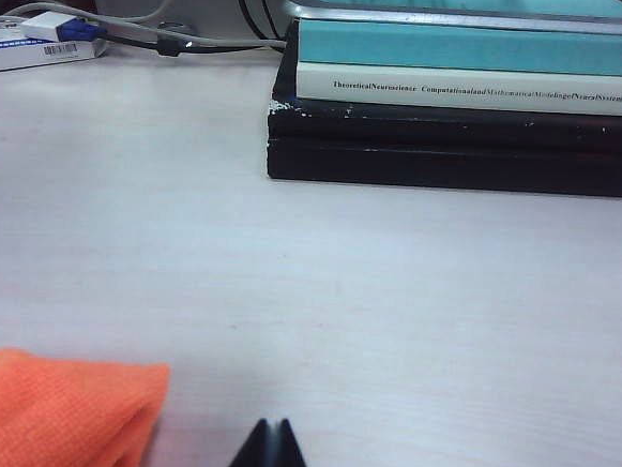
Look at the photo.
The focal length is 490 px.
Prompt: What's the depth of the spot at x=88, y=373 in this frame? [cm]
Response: 18.4 centimetres

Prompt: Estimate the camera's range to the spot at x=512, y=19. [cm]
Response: 33.7 centimetres

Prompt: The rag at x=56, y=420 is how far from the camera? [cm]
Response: 16.2 centimetres

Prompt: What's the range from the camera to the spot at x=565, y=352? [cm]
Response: 24.0 centimetres

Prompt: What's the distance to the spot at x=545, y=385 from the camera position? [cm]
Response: 22.6 centimetres

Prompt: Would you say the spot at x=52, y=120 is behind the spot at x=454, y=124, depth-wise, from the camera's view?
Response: Yes

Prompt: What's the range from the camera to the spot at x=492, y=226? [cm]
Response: 32.0 centimetres

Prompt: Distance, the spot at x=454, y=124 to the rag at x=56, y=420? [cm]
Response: 29.0 centimetres

